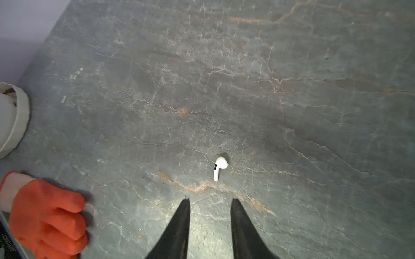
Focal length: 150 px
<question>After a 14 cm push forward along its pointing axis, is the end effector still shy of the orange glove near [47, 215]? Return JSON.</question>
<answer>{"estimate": false}</answer>
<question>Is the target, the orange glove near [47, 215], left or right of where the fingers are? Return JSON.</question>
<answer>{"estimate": "left"}</answer>
